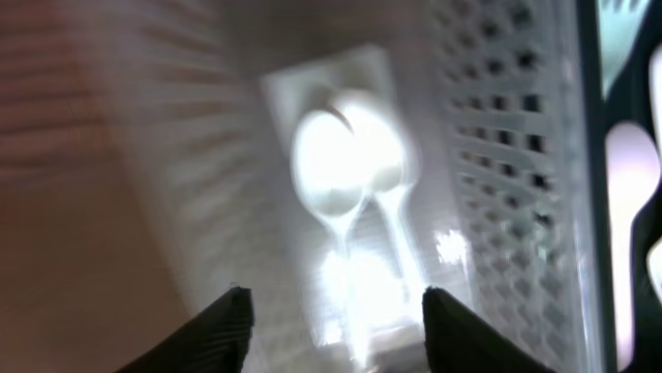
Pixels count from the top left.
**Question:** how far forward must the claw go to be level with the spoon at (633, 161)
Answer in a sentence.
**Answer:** Projected onto the approach axis, the distance from the fingertips to the spoon at (633, 161) comes to 104 mm.

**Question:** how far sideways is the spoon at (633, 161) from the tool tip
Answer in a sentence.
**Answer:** The lateral offset of the spoon at (633, 161) from the gripper fingertips is 169 mm right.

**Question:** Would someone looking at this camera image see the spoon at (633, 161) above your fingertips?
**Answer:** Yes.

